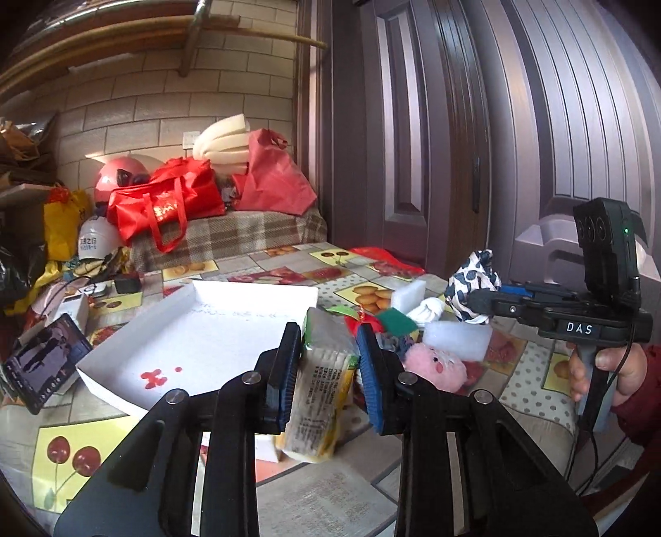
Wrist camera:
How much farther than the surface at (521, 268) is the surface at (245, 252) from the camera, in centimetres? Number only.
29.7

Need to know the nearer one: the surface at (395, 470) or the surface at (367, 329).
surface at (367, 329)

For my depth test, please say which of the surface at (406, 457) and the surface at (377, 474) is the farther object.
surface at (377, 474)

